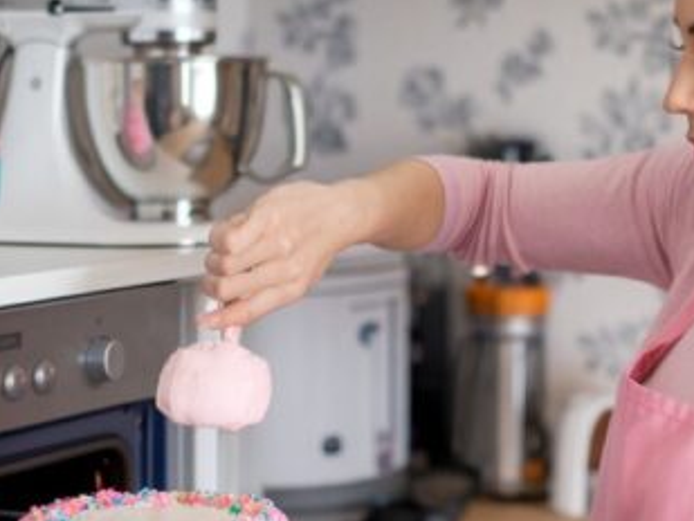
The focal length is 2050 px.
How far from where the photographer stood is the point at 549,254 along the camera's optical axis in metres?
1.90

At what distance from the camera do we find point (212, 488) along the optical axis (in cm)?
201

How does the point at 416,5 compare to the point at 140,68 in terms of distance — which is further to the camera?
the point at 416,5

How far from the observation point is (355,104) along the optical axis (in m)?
2.82

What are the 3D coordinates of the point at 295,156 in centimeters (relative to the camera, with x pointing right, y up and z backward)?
(-6, 11, -222)

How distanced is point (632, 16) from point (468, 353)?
0.49 meters

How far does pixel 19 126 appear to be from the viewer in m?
2.11

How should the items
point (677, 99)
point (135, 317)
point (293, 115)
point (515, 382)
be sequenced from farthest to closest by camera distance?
point (515, 382)
point (293, 115)
point (135, 317)
point (677, 99)

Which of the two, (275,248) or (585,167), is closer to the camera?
(275,248)

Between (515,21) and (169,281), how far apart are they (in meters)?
0.98

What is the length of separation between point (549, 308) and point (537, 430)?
6.6 inches

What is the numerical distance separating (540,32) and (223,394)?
1.36 m

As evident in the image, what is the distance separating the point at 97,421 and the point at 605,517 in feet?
1.53

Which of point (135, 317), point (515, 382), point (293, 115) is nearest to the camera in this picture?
point (135, 317)

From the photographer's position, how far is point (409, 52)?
2.79 metres

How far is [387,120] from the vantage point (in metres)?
2.80

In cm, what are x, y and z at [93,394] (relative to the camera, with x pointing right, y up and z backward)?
(-22, -12, -180)

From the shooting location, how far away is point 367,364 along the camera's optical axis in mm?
2516

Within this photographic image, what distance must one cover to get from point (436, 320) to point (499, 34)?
0.39 meters

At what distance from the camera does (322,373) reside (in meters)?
2.47

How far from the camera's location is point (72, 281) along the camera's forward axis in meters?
1.75

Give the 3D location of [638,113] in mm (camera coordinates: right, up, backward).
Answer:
(381, 192, -2667)

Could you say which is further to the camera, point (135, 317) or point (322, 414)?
point (322, 414)
